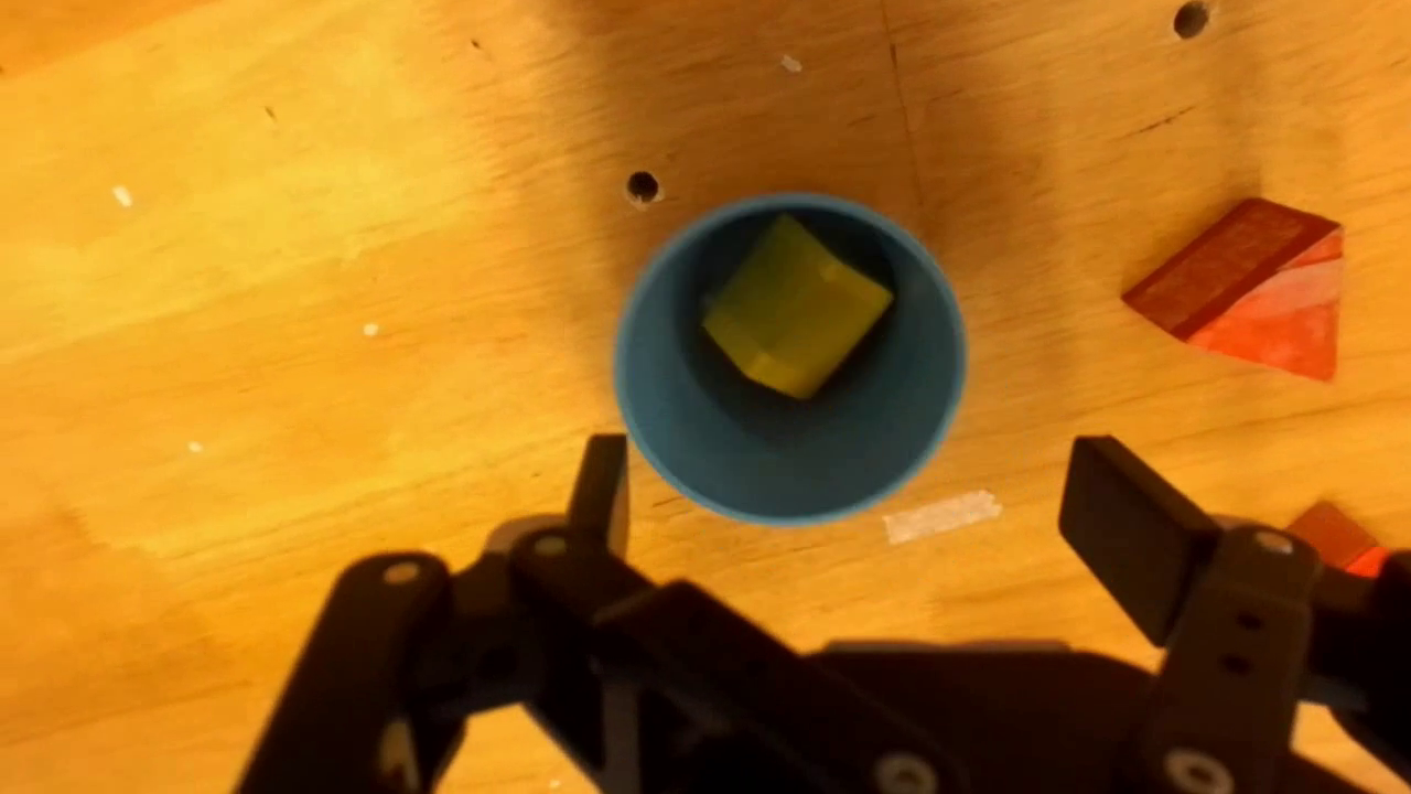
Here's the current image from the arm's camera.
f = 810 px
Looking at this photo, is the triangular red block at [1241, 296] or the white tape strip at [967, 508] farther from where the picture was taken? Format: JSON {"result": "white tape strip"}
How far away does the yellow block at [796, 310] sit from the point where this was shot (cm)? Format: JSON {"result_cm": 22.4}
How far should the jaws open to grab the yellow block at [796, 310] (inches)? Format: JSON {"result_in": 1.5}
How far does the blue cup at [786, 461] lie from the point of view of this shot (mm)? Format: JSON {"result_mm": 228}
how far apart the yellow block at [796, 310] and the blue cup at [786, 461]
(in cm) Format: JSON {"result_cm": 4.2}
